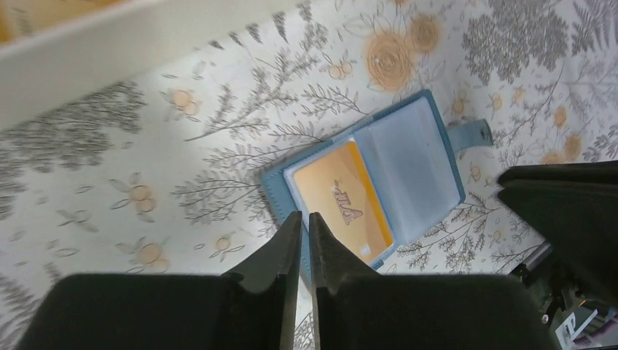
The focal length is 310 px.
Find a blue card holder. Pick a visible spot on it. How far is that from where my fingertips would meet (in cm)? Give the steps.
Where the fingertips would meet: at (305, 218), depth ≈ 14.9 cm
Blue card holder: at (408, 147), depth ≈ 24.6 cm
Ahead = object depth − fingertip depth = 24.6 − 14.9 = 9.7 cm
Right of the fingertips ≈ 7.9 cm
Down from the fingertips ≈ -4.3 cm
Total distance = √(ahead² + right² + down²) = √(9.7² + 7.9² + (-4.3)²) = 13.2 cm
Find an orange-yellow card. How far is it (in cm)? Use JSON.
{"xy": [333, 180], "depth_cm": 21.2}
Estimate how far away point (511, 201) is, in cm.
15.6
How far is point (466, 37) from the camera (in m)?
0.27
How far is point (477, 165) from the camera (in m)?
0.28
